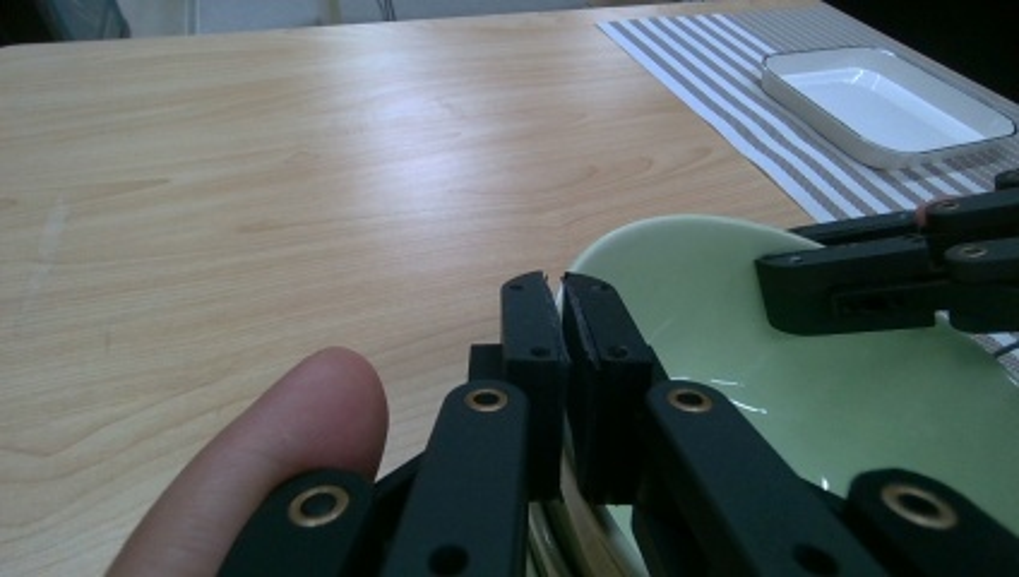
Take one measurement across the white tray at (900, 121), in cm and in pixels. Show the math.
Real span ≈ 15.8 cm
Opposite edges: (776, 53), (960, 153)
Span in the image = √((960 − 776)² + (153 − 53)²) = 209 px
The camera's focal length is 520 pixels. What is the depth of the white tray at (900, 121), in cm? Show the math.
Distance from the camera = focal length × real span ÷ span in the image = 520 × 15.8 ÷ 209 = 39.3 cm
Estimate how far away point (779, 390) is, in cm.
17.0
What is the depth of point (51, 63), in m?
0.366
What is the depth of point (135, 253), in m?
0.257
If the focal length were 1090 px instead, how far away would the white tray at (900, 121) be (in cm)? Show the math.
Distance from the camera = focal length × real span ÷ span in the image = 1090 × 15.8 ÷ 209 = 82.4 cm
